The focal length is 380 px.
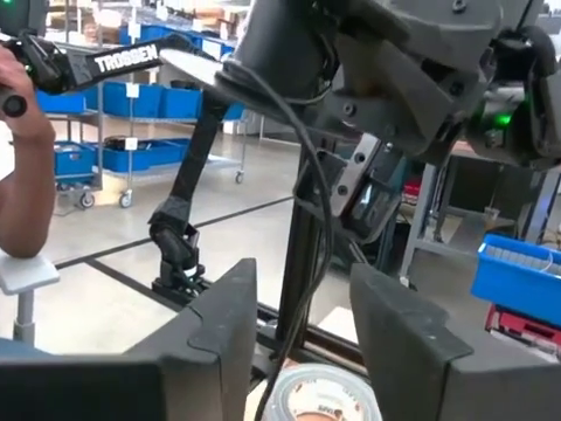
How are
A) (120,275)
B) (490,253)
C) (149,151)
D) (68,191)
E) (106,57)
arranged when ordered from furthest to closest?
(149,151), (68,191), (120,275), (490,253), (106,57)

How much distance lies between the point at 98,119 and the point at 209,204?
1.27m

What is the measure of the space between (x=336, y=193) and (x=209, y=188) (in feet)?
13.91

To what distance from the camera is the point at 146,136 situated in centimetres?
367.3

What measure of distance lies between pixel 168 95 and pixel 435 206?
2587 millimetres

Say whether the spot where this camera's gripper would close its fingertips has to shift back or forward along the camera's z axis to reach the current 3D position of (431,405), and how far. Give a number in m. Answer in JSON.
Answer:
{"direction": "back", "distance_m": 0.045}

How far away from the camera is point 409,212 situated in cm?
250.8

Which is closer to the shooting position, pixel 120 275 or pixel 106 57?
pixel 106 57

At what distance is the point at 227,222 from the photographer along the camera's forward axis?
3364mm

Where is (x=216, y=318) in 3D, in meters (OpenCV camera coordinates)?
(-0.012, 0.020, 0.069)

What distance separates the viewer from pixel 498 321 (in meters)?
1.82

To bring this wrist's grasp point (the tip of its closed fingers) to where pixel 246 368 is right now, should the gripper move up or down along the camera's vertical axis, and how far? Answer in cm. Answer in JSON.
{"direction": "down", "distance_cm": 1.8}

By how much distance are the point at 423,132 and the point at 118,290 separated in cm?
220.9

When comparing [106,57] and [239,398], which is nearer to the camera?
[239,398]

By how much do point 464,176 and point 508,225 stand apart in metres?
0.52

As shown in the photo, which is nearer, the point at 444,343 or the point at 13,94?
the point at 444,343

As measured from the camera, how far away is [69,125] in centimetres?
322.7

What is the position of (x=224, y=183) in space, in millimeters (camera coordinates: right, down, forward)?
(-692, -340, 4673)

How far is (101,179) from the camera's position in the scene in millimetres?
3372

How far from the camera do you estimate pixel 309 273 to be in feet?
1.66

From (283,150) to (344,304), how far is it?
4830mm

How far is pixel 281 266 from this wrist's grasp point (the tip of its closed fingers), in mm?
2554

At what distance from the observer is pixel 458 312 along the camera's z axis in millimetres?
2278

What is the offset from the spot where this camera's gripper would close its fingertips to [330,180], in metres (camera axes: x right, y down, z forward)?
(0.021, -0.036, 0.112)

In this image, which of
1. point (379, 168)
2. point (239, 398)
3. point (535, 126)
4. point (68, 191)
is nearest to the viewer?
point (239, 398)

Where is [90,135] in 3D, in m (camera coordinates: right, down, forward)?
(-1.710, -0.678, 3.338)

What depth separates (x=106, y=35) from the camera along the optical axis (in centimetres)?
339.7
